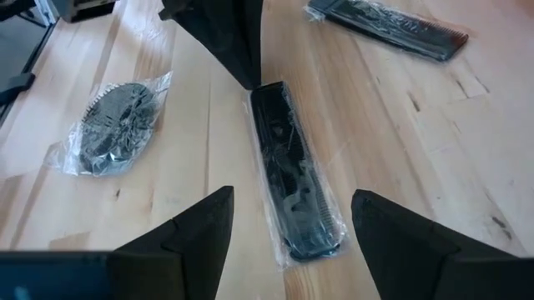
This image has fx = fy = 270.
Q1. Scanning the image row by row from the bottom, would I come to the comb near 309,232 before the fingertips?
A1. Yes

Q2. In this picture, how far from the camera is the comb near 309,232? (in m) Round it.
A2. 0.14

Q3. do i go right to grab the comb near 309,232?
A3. Yes

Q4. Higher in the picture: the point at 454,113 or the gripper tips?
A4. The point at 454,113

